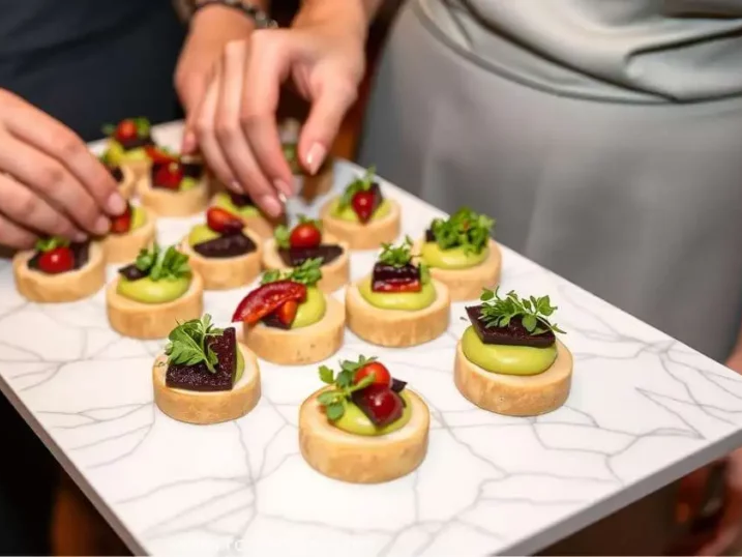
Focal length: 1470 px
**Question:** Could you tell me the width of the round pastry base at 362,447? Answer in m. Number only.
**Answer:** 0.052

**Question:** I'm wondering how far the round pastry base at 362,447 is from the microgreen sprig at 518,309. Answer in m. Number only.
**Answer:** 0.105

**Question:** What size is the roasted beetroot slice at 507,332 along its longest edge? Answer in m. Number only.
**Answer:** 0.038

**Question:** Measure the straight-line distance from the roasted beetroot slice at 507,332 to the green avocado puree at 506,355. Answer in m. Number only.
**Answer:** 0.011

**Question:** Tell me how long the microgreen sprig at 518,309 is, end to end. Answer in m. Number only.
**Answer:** 0.041

